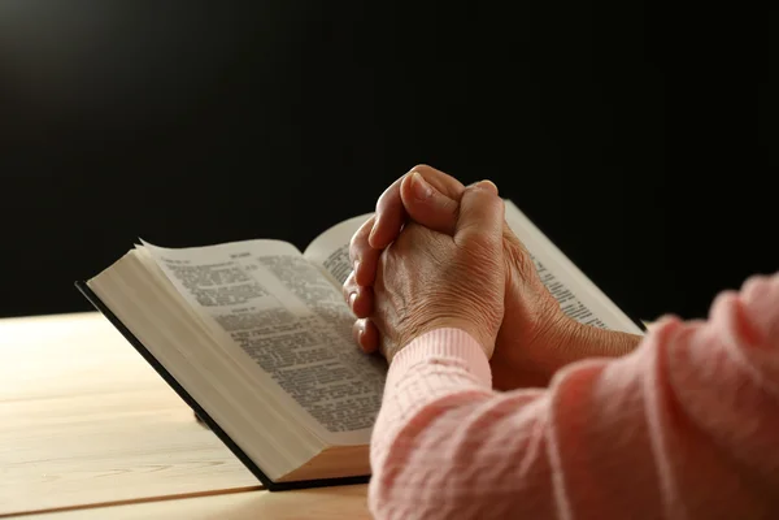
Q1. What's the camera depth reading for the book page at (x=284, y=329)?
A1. Approximately 96.0 centimetres.

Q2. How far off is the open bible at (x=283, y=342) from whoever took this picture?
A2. Approximately 94.4 centimetres.

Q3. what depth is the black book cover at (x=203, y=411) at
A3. Approximately 87.1 centimetres.

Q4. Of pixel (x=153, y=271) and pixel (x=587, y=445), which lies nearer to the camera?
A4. Pixel (x=587, y=445).

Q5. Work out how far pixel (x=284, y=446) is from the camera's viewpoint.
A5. Approximately 85.7 centimetres.

